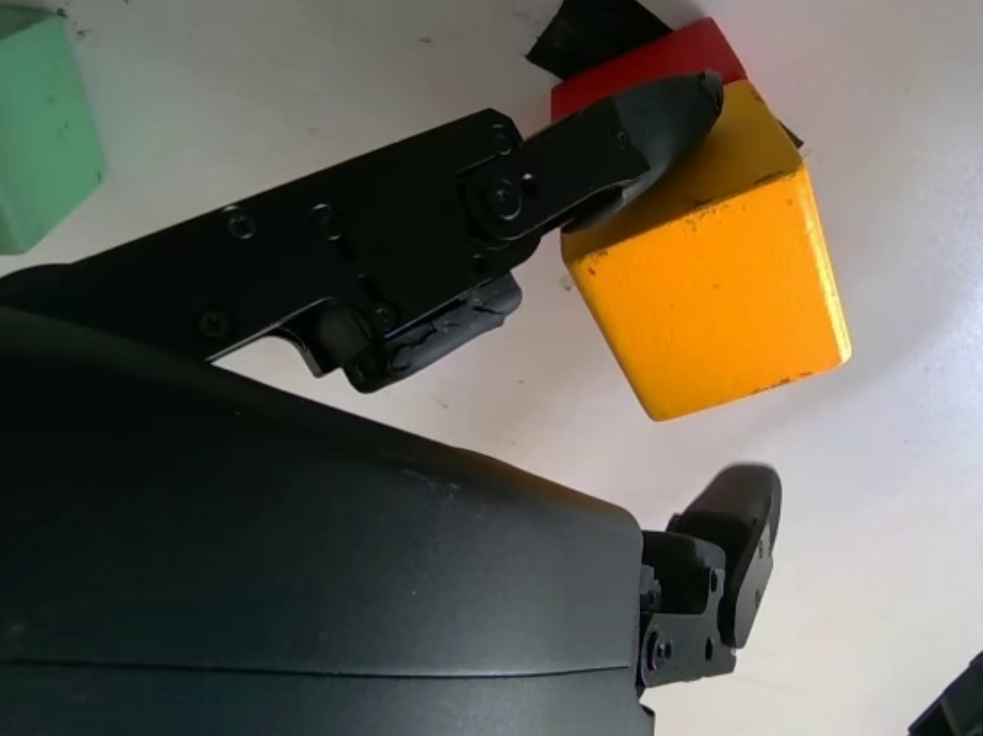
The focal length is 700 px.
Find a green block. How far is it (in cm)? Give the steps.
Location: (36, 128)
Edges: (53, 13), (53, 228)
Span in the image = 228 - 13 = 215 px
Real span: about 5.6 cm
Depth = focal length * real span / span in the image = 700 * 5.6 / 215 = 18.2 cm
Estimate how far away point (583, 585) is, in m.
0.084
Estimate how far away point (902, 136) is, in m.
0.222
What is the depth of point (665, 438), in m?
0.309
